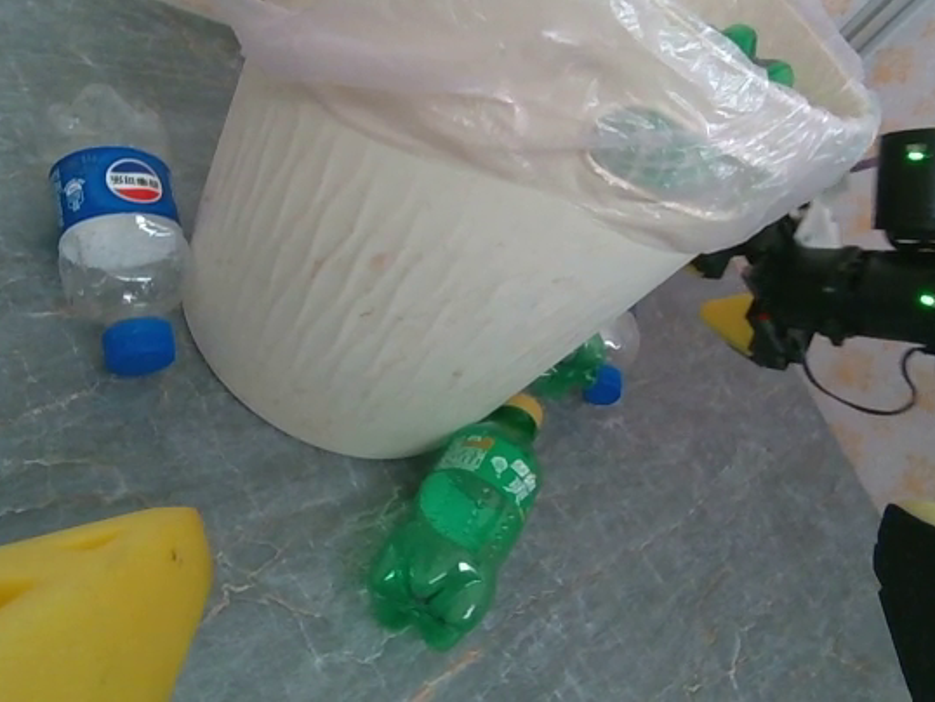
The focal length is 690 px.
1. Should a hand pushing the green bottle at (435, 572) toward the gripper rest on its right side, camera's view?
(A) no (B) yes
A
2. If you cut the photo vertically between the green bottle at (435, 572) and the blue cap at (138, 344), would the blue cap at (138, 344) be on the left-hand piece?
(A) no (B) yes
B
